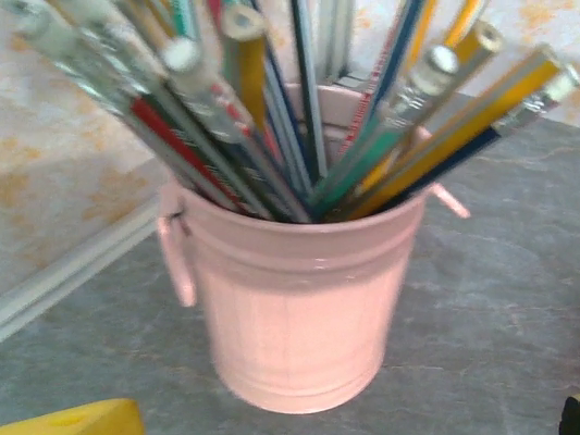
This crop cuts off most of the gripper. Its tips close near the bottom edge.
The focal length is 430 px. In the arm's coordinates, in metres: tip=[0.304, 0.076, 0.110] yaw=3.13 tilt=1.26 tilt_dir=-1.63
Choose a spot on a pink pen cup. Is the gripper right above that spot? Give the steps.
Pink pen cup: pixel (294, 294)
Where the gripper would land: below the image
Gap right in the image ≈ -0.016 m
Gap up in the image ≈ 0.050 m
Image right, in the arm's axes = (cos(yaw), sin(yaw)) = (cos(3.13), sin(3.13)) = (-1.000, 0.012)
Image up, in the arm's axes = (-sin(yaw), cos(yaw)) = (-0.012, -1.000)
Move = gap right × image right + gap up × image up = -0.016 × (-1.000, 0.012) + 0.050 × (-0.012, -1.000) = (0.015, -0.050) m
Target = tip + move = (0.304, 0.076) + (0.015, -0.050) = (0.319, 0.026) m
Distance to move = √(0.015² + (-0.050)²) = 0.052 m
Lined up (within 0.02 m)? 0.052 ≥ 0.02, so no
